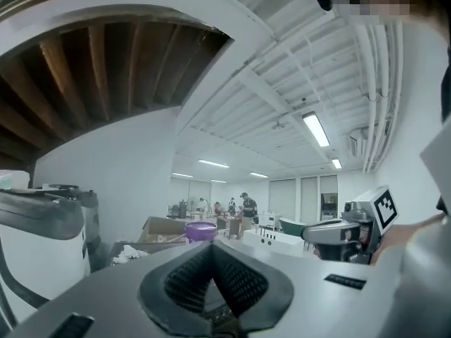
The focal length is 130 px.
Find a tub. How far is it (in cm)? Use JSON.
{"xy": [201, 231], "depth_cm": 56.0}
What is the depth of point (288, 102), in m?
1.574
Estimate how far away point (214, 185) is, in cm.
641.8
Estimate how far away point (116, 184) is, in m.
1.252
